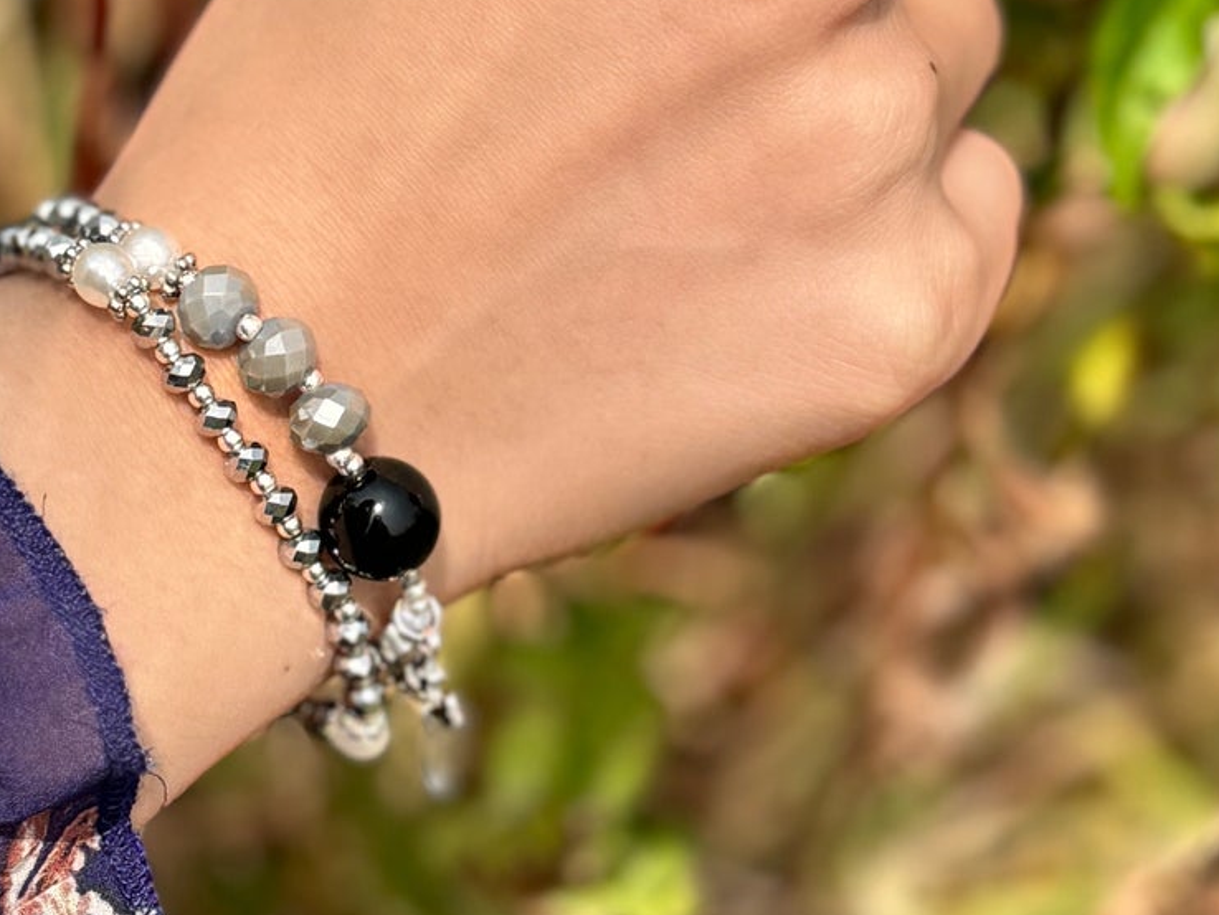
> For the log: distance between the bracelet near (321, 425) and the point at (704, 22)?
Approximately 5.2 centimeters.
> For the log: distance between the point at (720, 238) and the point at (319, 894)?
Approximately 20.6 centimeters.
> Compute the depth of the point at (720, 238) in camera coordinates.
Approximately 32.9 centimeters.
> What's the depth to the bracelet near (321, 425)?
Approximately 32.0 centimeters.
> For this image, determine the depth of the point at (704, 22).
Approximately 31.9 centimeters.
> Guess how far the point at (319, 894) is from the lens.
Approximately 50.8 centimeters.
